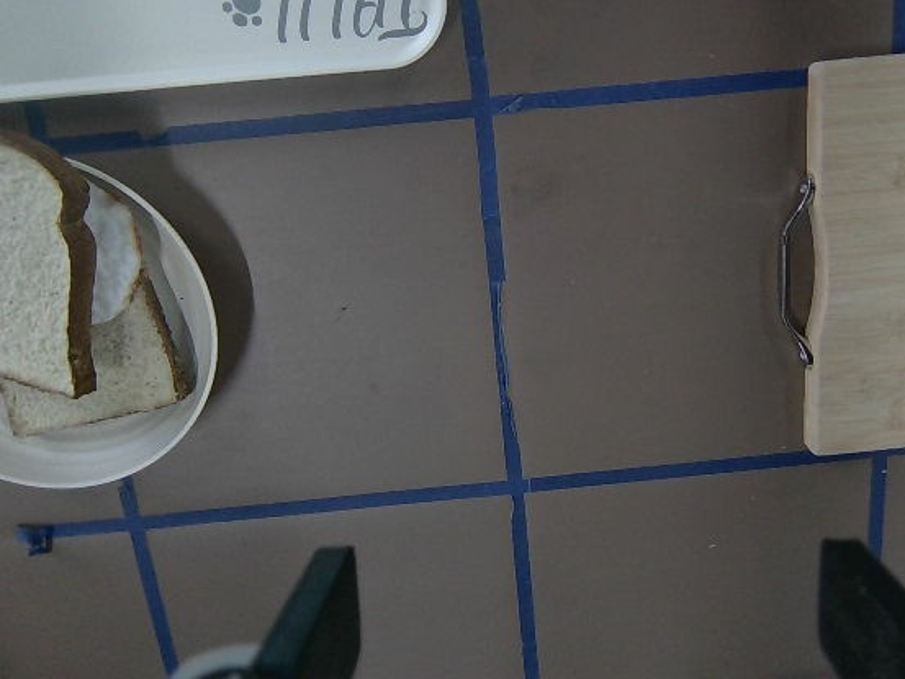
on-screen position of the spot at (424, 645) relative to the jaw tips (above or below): Below
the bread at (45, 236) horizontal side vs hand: Left
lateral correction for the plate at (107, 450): Left
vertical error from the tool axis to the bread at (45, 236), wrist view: Up: 5.8 centimetres
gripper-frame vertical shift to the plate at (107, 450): Down: 7.3 centimetres
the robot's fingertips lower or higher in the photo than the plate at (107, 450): Lower
